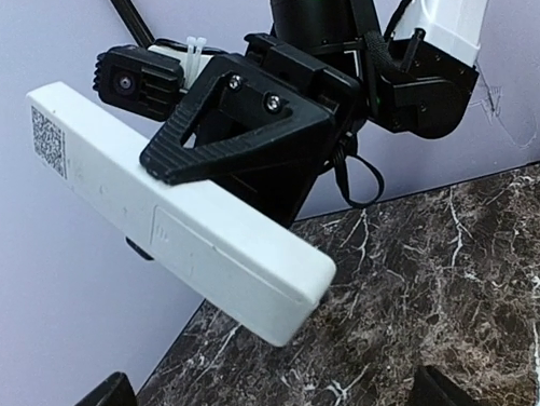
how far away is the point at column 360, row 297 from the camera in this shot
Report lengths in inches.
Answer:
19.9
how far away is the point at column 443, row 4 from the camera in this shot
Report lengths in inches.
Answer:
8.4
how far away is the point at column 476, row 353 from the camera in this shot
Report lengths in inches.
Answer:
12.8
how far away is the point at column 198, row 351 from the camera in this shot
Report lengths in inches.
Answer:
23.1
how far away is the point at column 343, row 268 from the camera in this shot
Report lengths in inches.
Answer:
23.0
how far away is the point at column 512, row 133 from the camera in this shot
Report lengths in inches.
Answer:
22.4
